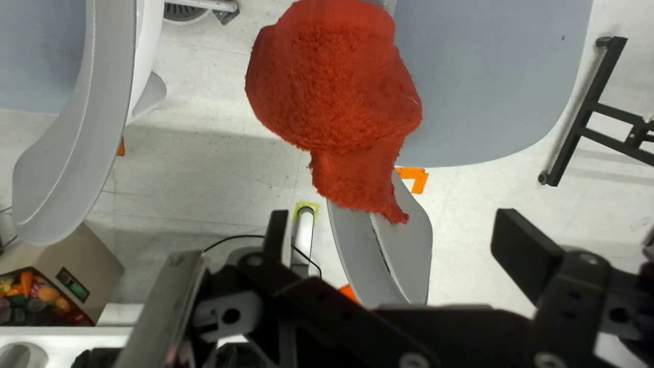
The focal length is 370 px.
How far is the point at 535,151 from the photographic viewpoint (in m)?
1.382

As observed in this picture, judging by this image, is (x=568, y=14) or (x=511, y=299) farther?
(x=511, y=299)

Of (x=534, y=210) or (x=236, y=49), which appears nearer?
(x=236, y=49)

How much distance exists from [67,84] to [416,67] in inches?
25.37

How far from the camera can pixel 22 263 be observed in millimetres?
1072

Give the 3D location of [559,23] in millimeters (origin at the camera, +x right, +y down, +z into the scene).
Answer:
(424, -293, 682)

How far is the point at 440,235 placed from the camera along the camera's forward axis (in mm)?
1478

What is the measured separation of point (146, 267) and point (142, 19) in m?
1.293

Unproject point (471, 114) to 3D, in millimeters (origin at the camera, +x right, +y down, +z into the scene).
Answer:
(281, -136, 727)

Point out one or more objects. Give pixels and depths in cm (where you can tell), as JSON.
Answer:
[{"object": "open box", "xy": [97, 266], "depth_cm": 127.3}, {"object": "towel", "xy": [337, 82]}]

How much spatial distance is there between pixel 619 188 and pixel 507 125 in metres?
1.152

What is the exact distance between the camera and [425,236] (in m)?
0.492

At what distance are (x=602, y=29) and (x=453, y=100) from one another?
3.175 feet

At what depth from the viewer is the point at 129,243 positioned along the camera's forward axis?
1354mm

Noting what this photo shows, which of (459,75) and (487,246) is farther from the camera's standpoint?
(487,246)

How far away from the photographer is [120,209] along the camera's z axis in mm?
1296

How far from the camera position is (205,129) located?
1215 mm

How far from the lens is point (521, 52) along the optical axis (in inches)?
27.24
